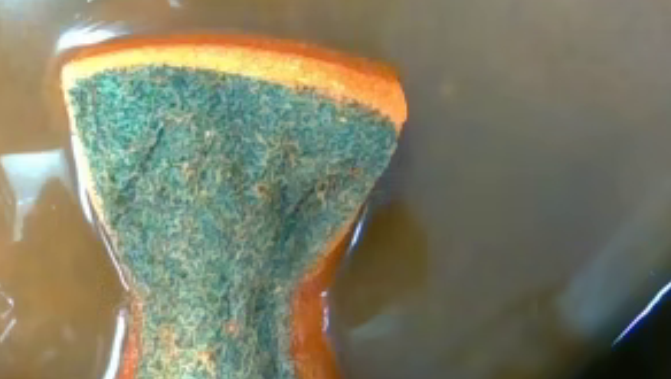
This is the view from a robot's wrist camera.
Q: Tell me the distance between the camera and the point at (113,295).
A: The depth is 5.5 in.
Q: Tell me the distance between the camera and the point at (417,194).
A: The depth is 5.7 in.
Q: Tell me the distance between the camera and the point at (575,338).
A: The depth is 6.2 in.
